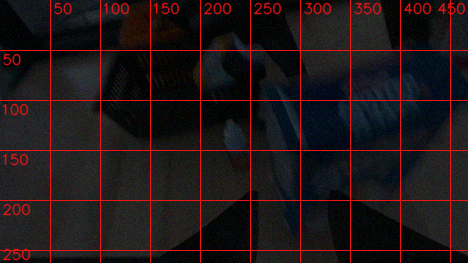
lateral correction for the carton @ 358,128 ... Right 0.024 m
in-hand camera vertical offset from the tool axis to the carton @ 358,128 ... Up 0.029 m
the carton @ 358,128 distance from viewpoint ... 0.103 m
